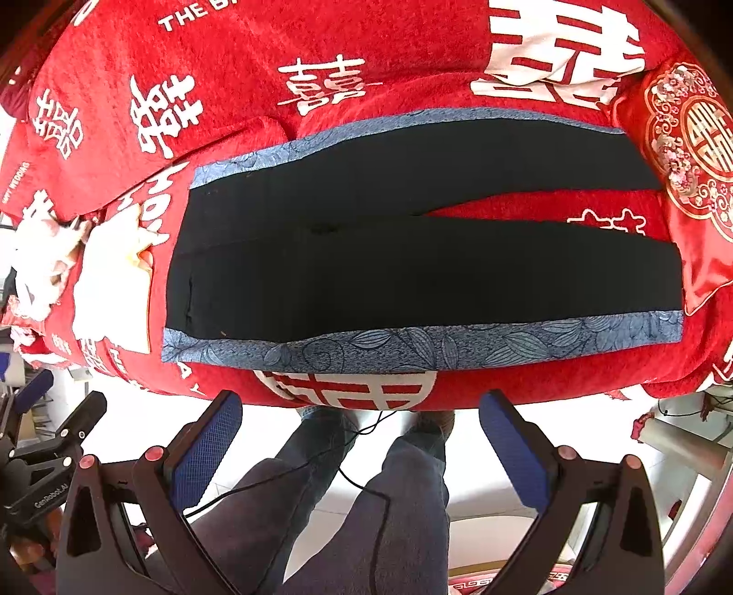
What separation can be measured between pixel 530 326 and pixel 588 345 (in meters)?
0.09

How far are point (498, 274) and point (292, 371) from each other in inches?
10.76

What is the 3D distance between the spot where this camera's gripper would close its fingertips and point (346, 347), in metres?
0.19

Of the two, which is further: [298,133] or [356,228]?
[298,133]

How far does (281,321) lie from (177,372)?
242 mm

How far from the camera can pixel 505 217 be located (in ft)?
0.98

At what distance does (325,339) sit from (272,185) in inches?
10.21

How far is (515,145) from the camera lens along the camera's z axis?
0.30 m

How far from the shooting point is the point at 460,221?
30.5cm

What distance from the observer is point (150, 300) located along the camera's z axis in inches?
16.28

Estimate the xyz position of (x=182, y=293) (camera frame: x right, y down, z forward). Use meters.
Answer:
(-0.289, -0.029, 0.396)

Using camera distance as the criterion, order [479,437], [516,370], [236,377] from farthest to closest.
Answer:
[479,437] → [236,377] → [516,370]

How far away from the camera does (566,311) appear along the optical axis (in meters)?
0.26

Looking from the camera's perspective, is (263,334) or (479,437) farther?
(479,437)

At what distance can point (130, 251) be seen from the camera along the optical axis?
0.43 m

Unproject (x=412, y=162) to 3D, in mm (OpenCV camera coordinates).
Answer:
(75, -203, 337)

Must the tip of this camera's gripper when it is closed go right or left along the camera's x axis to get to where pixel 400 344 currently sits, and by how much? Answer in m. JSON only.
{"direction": "right", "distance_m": 0.047}

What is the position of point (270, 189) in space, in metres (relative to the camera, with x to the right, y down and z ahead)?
(-0.135, -0.190, 0.393)

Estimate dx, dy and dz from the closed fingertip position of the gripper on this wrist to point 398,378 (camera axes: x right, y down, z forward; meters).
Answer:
(0.048, 0.044, 0.195)

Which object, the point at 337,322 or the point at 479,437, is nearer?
the point at 337,322

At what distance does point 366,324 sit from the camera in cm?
31.7

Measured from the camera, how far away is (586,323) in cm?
25.2

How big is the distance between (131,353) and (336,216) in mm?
484

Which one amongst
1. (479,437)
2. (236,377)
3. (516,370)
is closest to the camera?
(516,370)

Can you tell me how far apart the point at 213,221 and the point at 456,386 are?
44.6 cm

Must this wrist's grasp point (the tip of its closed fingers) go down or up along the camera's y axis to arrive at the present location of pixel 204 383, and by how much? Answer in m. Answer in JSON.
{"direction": "down", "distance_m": 0.082}

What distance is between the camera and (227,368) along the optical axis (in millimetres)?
382
